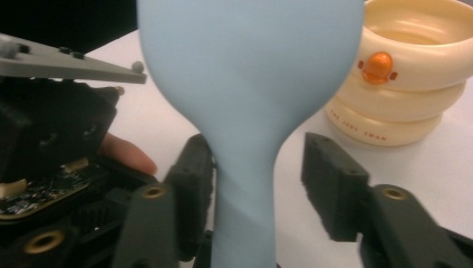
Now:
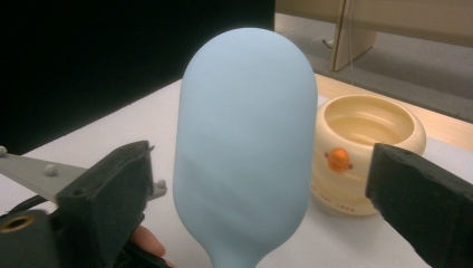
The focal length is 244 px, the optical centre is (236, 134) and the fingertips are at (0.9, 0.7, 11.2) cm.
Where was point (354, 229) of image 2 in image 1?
[381, 161]
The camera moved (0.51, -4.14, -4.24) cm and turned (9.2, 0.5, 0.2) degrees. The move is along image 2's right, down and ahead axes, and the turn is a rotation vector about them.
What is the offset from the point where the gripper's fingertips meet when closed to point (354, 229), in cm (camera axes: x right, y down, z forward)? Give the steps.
Same point in image 1: (381, 161)
Lens distortion: small
Corrected for the turn = (381, 161) rotated by (-9.2, -0.5, -0.2) degrees = (383, 201)
Parallax in x = 383 - 354 = 29 px
Pixels from centre = 383 - 236 = 147 px
Depth = (focal length * move right - pixels from centre * move ahead) / parallax = (244 * 0.51 - 147 * (-4.24)) / 29 = (124.44 - (-623.28)) / 29 = 747.72 / 29 = 25.8 cm
Right of the camera ≈ 12.6 cm
Down from the camera ≈ 10.2 cm
Offset = (right, down, depth) - fingertips = (12.6, 10.2, 25.8) - (0.9, 0.7, 11.2) = (11.7, 9.5, 14.6) cm
Between the fingers? no
